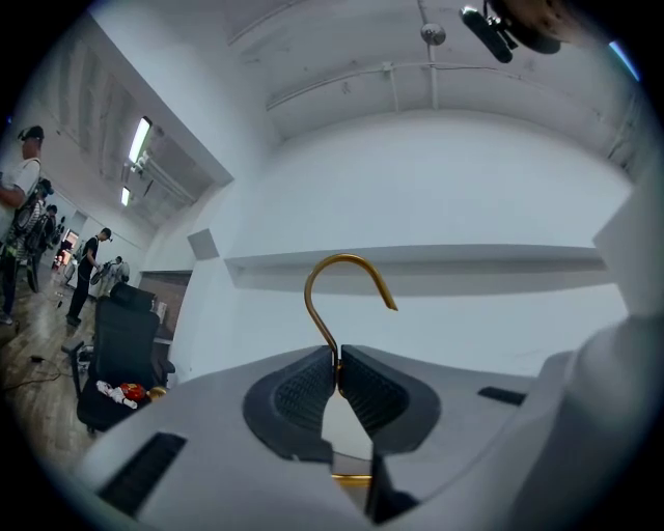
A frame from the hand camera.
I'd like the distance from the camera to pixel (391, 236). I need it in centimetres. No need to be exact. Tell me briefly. Estimated at 57 centimetres.
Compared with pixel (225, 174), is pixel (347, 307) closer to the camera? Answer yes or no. Yes.
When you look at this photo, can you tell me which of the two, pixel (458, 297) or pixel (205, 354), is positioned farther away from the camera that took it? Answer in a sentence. Pixel (205, 354) lies farther out.
